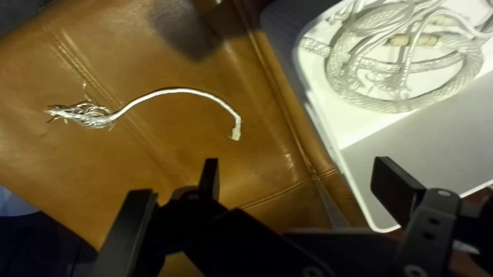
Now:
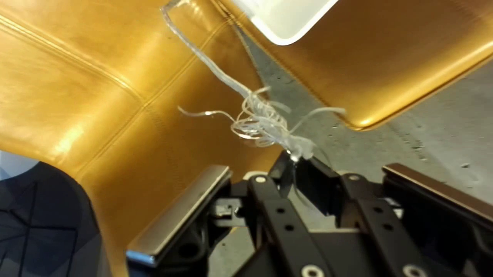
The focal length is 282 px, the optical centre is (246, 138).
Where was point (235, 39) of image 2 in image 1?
[316, 195]
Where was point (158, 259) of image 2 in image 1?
on the gripper
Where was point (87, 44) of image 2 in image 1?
[189, 162]
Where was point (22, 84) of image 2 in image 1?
[118, 178]
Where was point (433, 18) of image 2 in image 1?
out of view
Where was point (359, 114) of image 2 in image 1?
out of view
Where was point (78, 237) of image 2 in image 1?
out of view
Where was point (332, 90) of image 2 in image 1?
out of view
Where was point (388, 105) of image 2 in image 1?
out of view
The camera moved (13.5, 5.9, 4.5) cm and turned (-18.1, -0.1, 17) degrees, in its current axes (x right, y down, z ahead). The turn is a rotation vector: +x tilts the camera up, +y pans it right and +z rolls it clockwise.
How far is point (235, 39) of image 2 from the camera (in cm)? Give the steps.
Same point in image 1: (316, 195)
Lens distortion: small
Corrected for the turn = (316, 195) rotated by (18.1, 0.1, -17) degrees = (317, 83)
Parallax in x = 317 - 235 = 82 px
Pixels from centre = 317 - 246 = 71 px
Depth = (focal length × move right - pixels from centre × move ahead) / parallax = (282 × 13.5 - 71 × 4.5) / 82 = (3807 - 319.5) / 82 = 3487.5 / 82 = 42.5 cm
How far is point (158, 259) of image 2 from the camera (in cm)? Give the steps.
Same point in image 1: it moves with the camera, so can't triangulate
Depth ≈ 8.0 cm
